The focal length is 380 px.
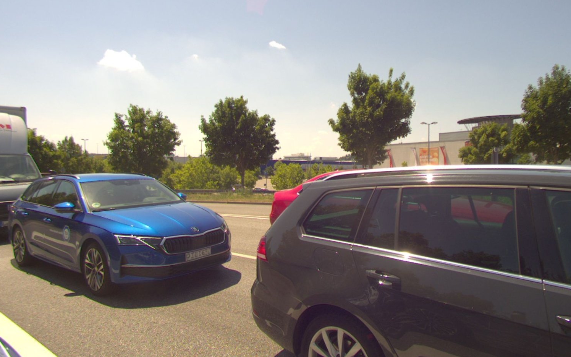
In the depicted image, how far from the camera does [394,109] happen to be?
2305 cm

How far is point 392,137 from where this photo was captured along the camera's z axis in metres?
23.6

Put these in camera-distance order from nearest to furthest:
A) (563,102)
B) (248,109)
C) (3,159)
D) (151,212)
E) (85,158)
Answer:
(151,212) < (3,159) < (563,102) < (248,109) < (85,158)

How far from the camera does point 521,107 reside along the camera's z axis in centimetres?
2404

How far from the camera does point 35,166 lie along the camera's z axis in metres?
10.3

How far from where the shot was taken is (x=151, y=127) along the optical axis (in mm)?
38362

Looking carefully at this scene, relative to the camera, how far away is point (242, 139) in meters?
33.6

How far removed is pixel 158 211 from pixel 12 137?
7646mm

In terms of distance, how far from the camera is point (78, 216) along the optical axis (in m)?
5.09

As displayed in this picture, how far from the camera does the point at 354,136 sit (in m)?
23.9

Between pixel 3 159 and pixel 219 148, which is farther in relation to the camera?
pixel 219 148

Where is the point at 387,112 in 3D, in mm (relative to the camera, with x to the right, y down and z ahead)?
(6362, -3958, 23302)

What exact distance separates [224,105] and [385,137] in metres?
16.9

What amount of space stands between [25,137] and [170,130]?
2901 centimetres

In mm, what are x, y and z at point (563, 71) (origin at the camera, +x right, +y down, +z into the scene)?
(17479, -6551, 22768)

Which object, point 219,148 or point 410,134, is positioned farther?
point 219,148

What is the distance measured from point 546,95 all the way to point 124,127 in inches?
1446

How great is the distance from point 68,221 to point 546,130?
1039 inches

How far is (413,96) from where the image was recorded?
25080 millimetres

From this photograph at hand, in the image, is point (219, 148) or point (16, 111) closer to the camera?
point (16, 111)

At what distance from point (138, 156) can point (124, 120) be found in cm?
391

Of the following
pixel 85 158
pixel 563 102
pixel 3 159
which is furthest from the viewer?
pixel 85 158

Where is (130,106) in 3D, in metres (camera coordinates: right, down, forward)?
(-16.05, -7.31, 40.48)
